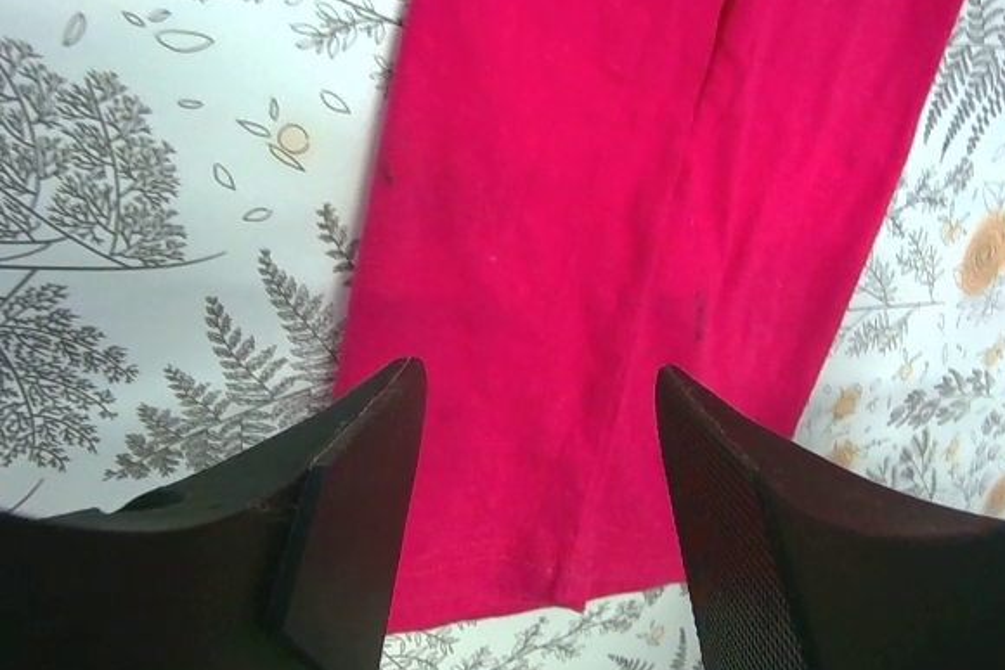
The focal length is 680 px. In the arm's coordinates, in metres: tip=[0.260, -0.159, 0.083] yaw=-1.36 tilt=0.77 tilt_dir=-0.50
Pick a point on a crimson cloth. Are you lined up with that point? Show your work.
Crimson cloth: pixel (664, 78)
Spot straight below the gripper: (423, 298)
Error right in the picture: about 0.083 m
Error up in the picture: about 0.061 m
Picture right, in the arm's axes = (cos(yaw), sin(yaw)) = (cos(-1.36), sin(-1.36)) = (0.209, -0.978)
Picture up, in the arm's axes = (-sin(yaw), cos(yaw)) = (0.978, 0.209)
Move = error right * picture right + error up * picture up = 0.083 * (0.209, -0.978) + 0.061 * (0.978, 0.209) = (0.077, -0.068) m
Goal = tip + move = (0.260, -0.159) + (0.077, -0.068) = (0.337, -0.227) m
Distance to move = sqrt(0.077^2 + (-0.068)^2) = 0.103 m
Lined up (within 0.02 m)? 0.103 >= 0.02, so no
